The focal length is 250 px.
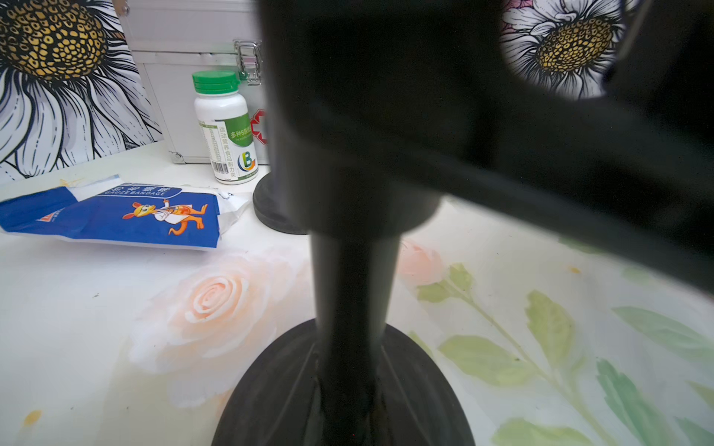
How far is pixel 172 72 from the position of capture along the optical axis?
0.909 feet

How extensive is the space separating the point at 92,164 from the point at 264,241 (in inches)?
11.83

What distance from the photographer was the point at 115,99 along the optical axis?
380 mm

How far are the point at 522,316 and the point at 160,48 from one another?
0.403 metres

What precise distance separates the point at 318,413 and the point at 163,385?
117 mm

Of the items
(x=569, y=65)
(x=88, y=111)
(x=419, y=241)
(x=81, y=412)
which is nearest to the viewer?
(x=81, y=412)

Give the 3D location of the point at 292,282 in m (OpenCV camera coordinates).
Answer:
(-0.043, 0.047, 0.190)

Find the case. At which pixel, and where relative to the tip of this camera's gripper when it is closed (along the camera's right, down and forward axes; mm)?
(185,42), offset (-171, -219, 165)

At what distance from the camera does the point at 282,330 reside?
0.524 ft

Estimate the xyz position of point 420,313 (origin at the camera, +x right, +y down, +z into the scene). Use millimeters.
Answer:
(48, 62, 172)

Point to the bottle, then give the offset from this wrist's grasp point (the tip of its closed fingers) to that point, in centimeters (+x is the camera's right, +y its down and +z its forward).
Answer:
(225, 127), offset (-13.0, -13.7, 16.7)

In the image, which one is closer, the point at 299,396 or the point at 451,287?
the point at 299,396

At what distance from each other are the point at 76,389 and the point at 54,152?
362 mm

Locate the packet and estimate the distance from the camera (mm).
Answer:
(116,218), 191 mm

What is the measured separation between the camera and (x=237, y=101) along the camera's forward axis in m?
0.262

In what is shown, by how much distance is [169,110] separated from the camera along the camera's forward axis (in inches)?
11.95

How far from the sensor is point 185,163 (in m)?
0.340

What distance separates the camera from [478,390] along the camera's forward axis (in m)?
0.136

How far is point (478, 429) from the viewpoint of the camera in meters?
0.123

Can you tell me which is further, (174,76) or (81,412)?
(174,76)
